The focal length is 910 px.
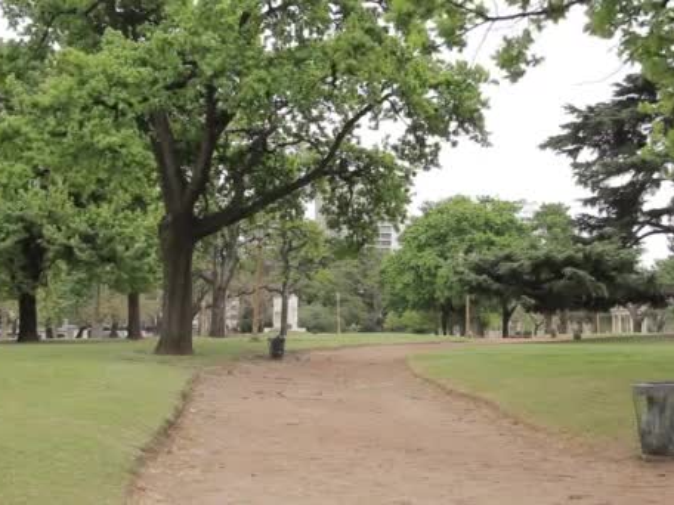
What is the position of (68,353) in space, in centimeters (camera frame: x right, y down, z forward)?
(-875, 331, 3027)

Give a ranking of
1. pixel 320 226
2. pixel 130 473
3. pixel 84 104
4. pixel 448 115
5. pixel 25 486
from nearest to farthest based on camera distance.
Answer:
pixel 25 486 → pixel 130 473 → pixel 84 104 → pixel 448 115 → pixel 320 226

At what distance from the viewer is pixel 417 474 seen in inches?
424

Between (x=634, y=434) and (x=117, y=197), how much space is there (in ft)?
100

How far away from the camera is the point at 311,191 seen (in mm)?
37565

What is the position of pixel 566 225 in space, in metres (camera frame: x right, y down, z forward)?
(11.99, -1.43, 47.10)

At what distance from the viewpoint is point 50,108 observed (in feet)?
81.0

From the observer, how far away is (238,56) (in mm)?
24595

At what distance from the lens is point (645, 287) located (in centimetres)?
4601

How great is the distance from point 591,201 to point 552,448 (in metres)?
34.7

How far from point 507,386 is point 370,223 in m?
16.4

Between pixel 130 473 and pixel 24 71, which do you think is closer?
pixel 130 473

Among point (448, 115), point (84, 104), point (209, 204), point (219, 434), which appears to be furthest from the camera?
point (209, 204)

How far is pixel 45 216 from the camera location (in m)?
42.6

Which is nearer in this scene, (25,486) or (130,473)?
(25,486)

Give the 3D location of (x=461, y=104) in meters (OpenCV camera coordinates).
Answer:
(3.94, -4.69, 28.62)

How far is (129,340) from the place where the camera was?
4865 centimetres

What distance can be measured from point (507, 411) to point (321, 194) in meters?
20.6

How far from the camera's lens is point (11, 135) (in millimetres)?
26212

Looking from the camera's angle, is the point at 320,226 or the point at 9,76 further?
the point at 320,226

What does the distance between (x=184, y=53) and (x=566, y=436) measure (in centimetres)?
1586

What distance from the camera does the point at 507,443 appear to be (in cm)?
1349

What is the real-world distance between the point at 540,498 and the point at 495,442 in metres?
4.30
